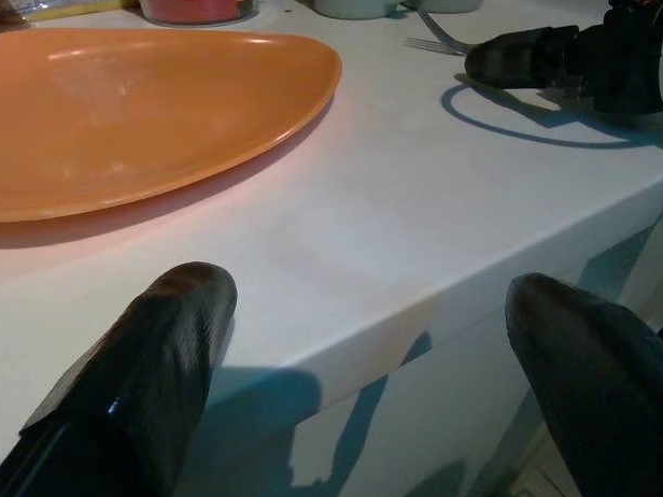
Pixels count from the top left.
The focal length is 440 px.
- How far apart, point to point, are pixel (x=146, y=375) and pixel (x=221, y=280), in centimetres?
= 4
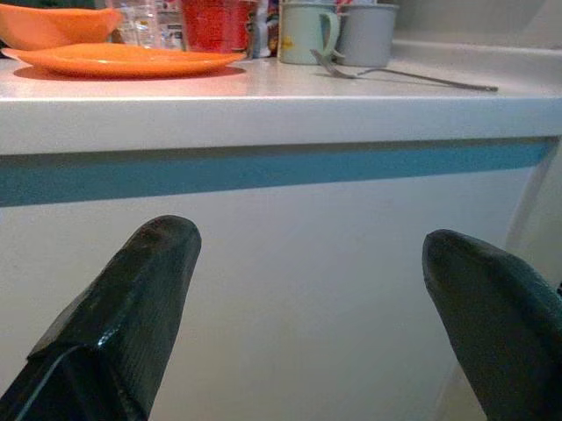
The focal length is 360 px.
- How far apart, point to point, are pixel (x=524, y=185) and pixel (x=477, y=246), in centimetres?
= 36
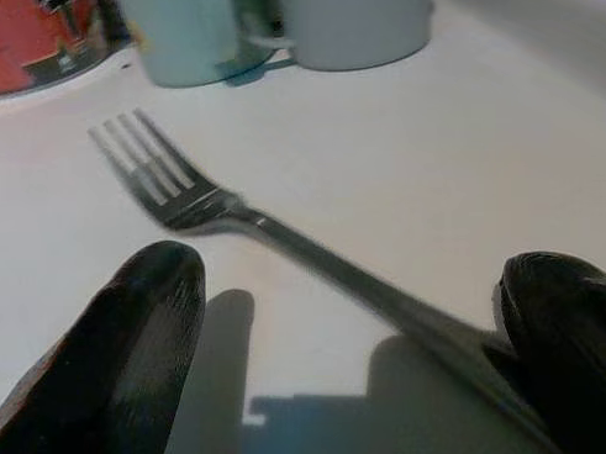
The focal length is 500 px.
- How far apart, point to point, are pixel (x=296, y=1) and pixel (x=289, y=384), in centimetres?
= 20
